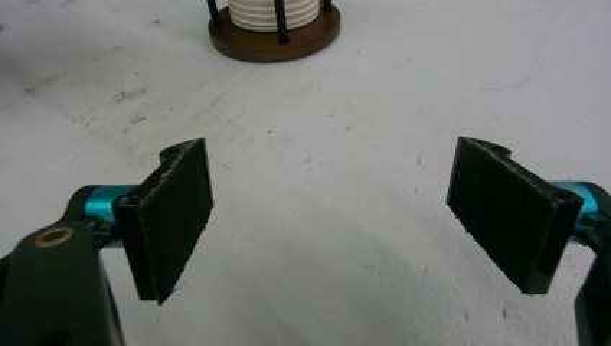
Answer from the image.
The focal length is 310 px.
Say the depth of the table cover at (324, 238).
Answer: approx. 13.2 cm
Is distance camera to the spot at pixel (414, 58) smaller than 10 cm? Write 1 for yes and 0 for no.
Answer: 0
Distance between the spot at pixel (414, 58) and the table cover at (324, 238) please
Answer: approx. 15.9 cm
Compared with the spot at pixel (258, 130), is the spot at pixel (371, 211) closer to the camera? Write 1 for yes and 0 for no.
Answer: 1
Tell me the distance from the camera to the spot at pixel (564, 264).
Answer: approx. 11.9 cm
